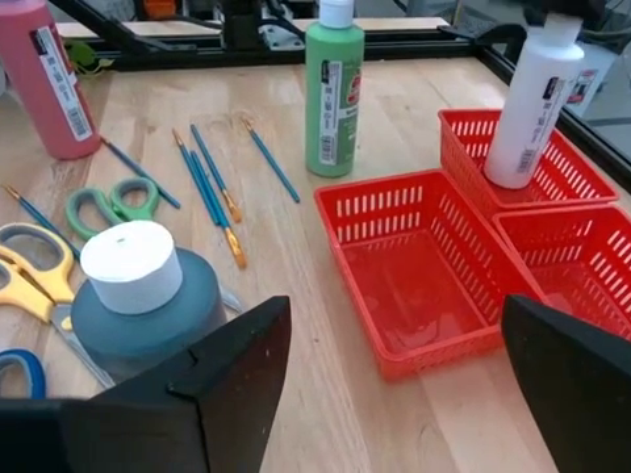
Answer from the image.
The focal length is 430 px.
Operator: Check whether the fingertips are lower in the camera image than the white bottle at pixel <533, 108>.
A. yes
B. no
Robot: A.
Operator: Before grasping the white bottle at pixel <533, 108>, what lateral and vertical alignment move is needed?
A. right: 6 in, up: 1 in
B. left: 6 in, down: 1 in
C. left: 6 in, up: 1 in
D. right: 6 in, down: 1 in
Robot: A.
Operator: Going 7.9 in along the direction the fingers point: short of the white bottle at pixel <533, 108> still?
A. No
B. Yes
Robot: B.
